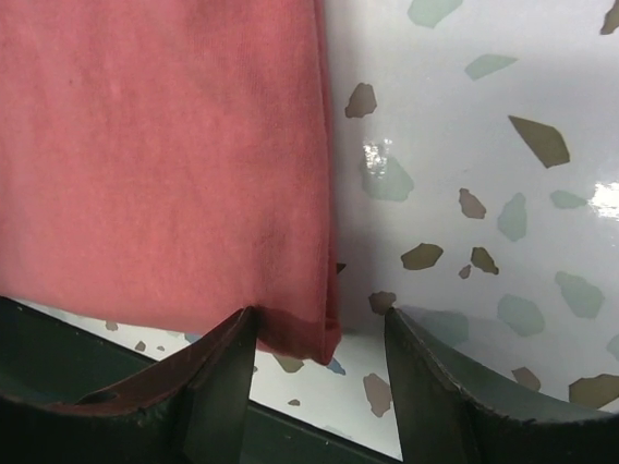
From the jaws, how far left or right is the cloth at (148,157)? Report lengths in centimetres.
Answer: left: 5.9
If we only count the gripper's forward direction, how far is the cloth from the fingertips? Report lengths in centimetres.
Answer: 4.1
